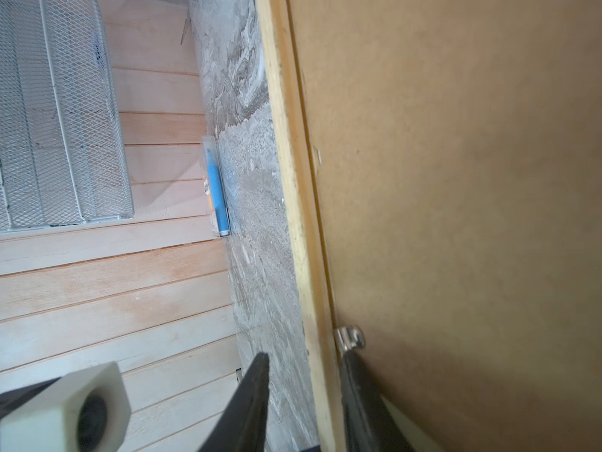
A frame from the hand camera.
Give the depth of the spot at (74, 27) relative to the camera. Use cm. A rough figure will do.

Depth: 36 cm.

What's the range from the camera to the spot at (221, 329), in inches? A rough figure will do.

21 in or so.

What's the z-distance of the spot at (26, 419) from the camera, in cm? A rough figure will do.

Roughly 8 cm.

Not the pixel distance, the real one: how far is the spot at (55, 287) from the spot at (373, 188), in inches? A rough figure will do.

Estimated: 23 in.

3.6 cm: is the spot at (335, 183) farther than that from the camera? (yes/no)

Yes

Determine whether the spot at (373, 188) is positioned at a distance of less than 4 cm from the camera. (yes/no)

No

